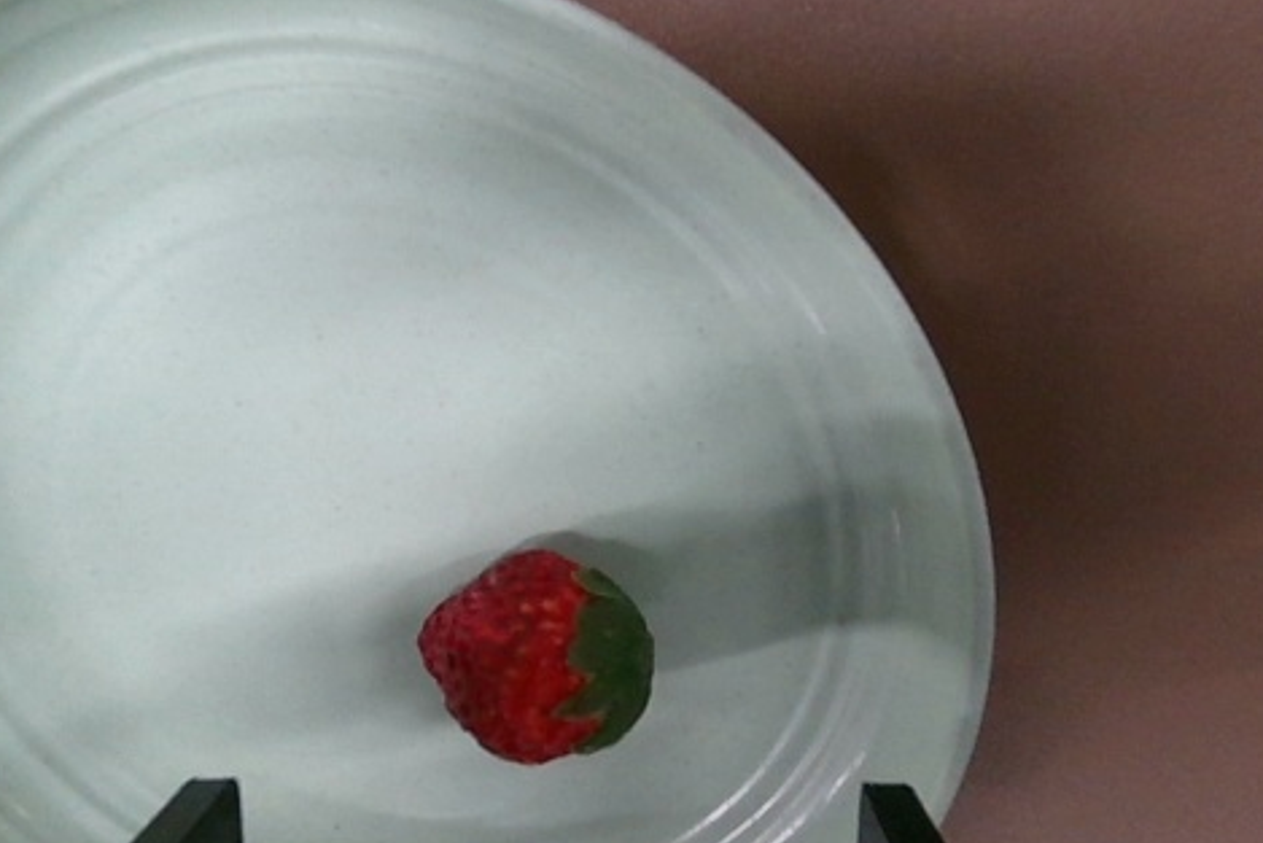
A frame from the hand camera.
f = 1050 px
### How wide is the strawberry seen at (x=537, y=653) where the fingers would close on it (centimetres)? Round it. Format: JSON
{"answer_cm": 3}

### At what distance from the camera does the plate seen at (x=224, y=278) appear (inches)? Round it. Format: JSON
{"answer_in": 6}

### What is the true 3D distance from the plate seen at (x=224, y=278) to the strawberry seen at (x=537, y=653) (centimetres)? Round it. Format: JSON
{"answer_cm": 8}

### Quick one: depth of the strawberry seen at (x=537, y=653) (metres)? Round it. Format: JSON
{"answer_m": 0.15}

